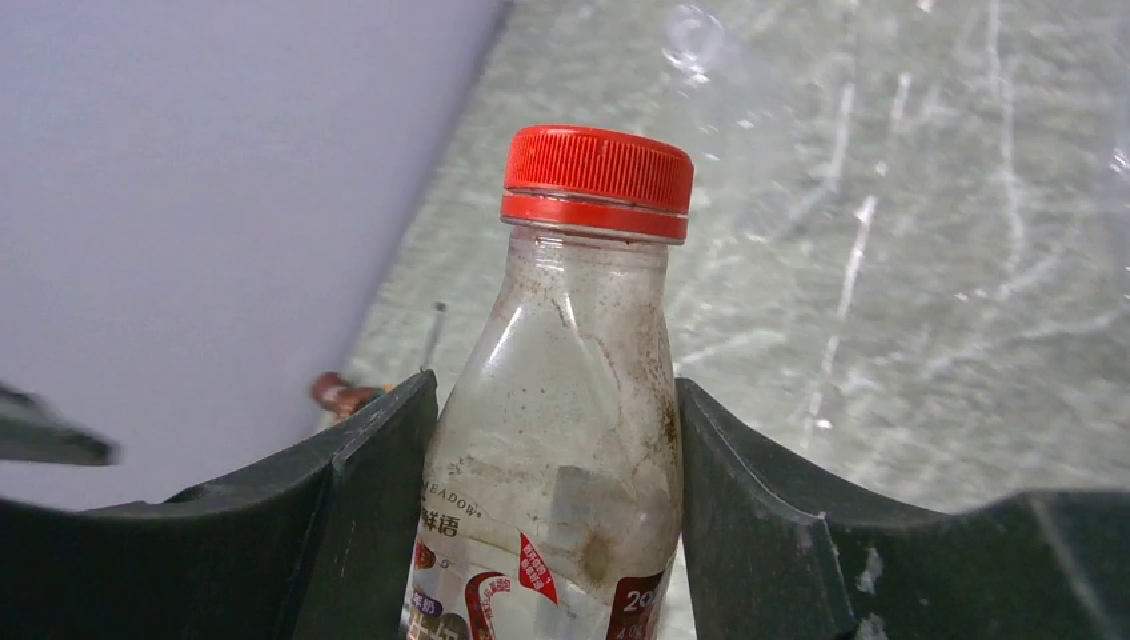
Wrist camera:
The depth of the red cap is four inches.
